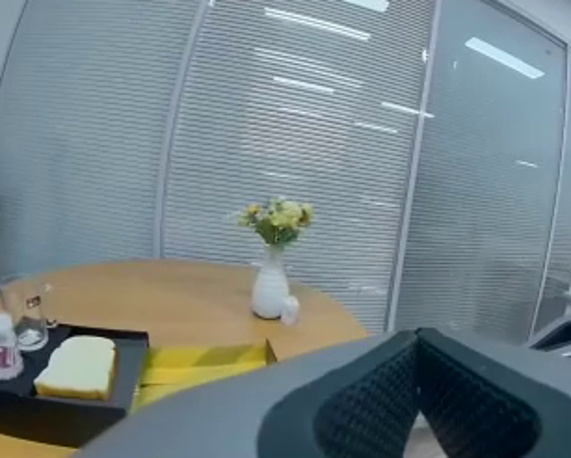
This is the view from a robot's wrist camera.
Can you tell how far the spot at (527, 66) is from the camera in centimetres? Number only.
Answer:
105.7
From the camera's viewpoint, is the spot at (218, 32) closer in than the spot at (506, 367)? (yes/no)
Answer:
No.
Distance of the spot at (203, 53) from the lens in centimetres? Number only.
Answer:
115.2
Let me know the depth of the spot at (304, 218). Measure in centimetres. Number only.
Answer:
84.6
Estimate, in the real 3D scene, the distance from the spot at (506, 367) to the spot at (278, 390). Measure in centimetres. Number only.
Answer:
7.1
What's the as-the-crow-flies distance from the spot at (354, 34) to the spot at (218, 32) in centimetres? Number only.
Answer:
61.4
